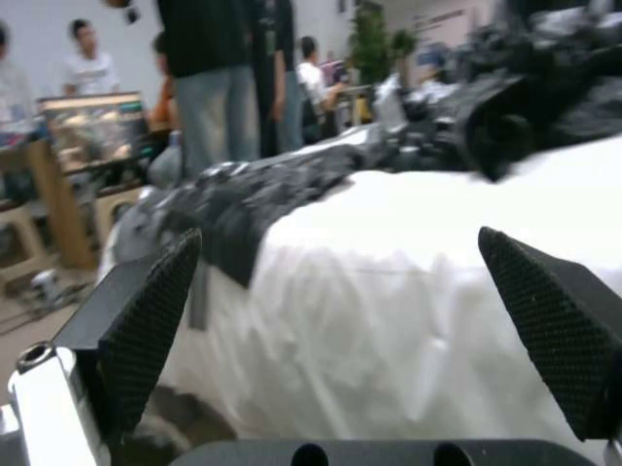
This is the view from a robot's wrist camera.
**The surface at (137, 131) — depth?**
Around 232.2 cm.

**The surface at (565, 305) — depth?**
Around 8.0 cm.

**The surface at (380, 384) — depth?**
Around 34.8 cm.

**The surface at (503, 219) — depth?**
Around 31.8 cm.

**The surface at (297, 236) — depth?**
Around 44.5 cm.

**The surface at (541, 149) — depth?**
Around 50.2 cm.

